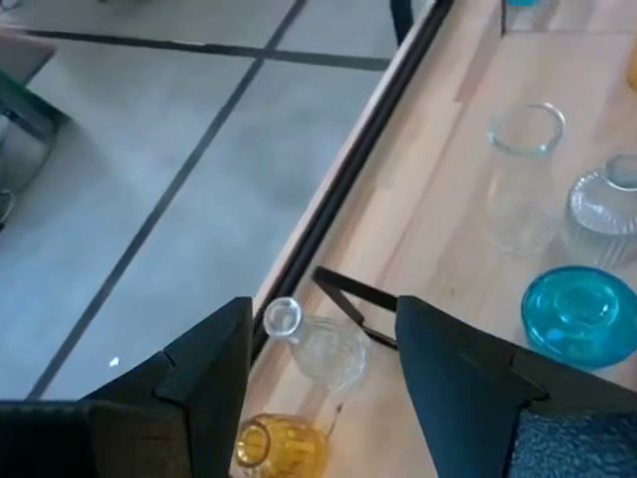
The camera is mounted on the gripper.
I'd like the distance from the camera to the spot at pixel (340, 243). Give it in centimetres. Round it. ~53cm
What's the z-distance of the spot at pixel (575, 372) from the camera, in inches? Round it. ~3in
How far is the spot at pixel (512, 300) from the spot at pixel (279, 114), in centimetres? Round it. ~174cm
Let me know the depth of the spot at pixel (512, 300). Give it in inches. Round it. ~15in
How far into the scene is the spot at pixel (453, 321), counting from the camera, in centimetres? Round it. ~9cm
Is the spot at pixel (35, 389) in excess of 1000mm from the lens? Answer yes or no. yes
